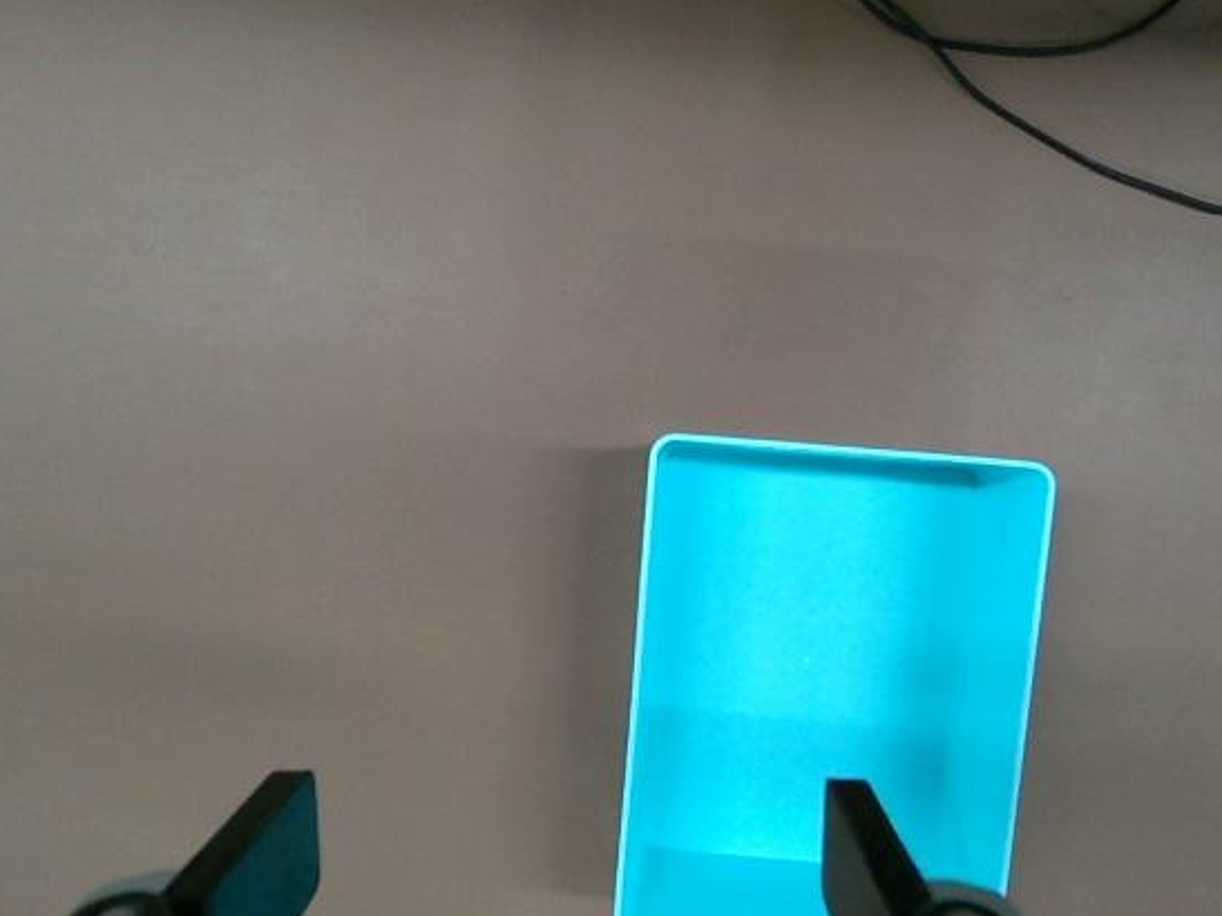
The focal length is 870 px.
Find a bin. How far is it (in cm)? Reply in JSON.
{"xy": [648, 678], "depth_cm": 62.2}
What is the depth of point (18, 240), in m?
0.61
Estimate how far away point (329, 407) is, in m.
0.61
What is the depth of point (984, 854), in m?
0.56
